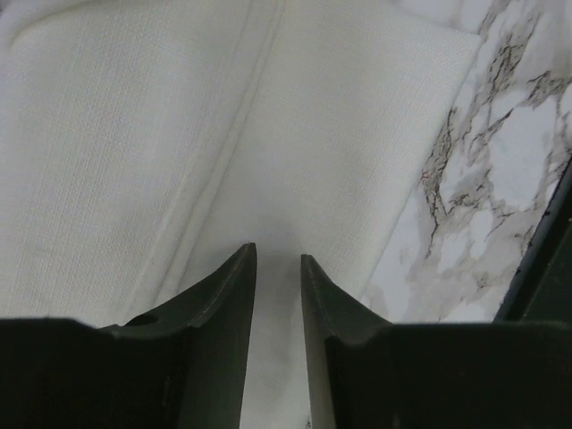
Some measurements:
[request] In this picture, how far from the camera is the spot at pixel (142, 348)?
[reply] 2.0 inches
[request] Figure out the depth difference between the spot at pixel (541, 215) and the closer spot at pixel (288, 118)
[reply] 1.9 inches
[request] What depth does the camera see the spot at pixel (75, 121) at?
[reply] 4.8 inches
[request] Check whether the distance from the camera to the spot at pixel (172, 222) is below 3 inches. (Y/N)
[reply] N
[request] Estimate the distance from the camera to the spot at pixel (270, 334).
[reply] 6.6 inches
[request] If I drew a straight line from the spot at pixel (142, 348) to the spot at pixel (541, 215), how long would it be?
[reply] 8.5 inches
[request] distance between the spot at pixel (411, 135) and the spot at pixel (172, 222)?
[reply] 4.4 inches
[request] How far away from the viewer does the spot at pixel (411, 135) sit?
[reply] 6.3 inches
